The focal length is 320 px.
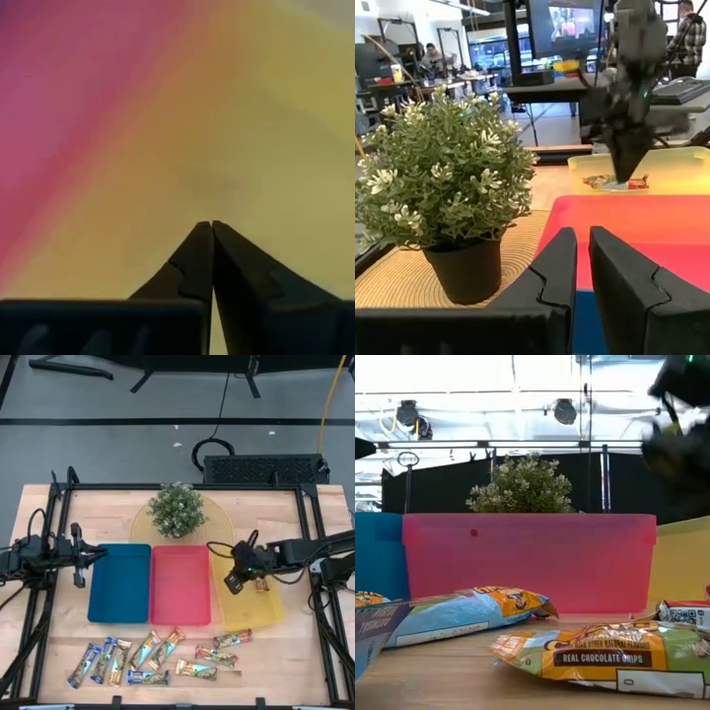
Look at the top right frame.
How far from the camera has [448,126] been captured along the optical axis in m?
0.298

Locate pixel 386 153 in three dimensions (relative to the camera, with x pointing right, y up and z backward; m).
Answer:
(-0.133, 0.022, -0.297)

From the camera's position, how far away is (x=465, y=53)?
15.306ft

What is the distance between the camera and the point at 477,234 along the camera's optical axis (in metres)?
0.318

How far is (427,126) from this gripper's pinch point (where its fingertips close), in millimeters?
225

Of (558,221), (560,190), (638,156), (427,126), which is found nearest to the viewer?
(427,126)

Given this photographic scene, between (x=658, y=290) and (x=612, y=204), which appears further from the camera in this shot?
(x=612, y=204)

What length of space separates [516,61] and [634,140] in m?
0.972

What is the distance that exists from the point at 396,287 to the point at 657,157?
17.27 inches

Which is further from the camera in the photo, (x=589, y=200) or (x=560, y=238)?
(x=589, y=200)

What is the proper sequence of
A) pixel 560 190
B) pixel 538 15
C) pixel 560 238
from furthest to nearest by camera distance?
pixel 538 15 → pixel 560 190 → pixel 560 238

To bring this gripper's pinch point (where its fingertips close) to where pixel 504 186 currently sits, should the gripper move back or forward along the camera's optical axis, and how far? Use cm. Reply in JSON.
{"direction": "forward", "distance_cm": 20.3}

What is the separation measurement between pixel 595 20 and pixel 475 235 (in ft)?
4.639

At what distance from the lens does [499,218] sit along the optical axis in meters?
0.311

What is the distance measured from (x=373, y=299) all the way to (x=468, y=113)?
0.250 meters

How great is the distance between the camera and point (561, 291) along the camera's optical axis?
6.3 centimetres

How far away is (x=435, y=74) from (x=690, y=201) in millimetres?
4843

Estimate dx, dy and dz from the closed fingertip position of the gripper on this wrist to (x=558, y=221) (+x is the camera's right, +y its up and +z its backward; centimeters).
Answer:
(1.6, -3.4, -28.4)

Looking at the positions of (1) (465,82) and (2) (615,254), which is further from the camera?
(1) (465,82)

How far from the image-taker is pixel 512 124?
323 mm

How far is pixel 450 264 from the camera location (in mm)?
326

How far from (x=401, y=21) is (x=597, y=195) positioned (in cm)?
517.8

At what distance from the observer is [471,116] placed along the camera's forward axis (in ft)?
1.007

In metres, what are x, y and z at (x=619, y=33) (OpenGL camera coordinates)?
(0.113, 0.186, -0.406)

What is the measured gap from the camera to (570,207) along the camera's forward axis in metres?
0.403

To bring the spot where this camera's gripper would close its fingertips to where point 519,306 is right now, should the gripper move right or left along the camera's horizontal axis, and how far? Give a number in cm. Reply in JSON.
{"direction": "left", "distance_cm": 1.9}

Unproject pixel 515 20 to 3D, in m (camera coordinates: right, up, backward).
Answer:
(-0.066, 0.611, -1.248)
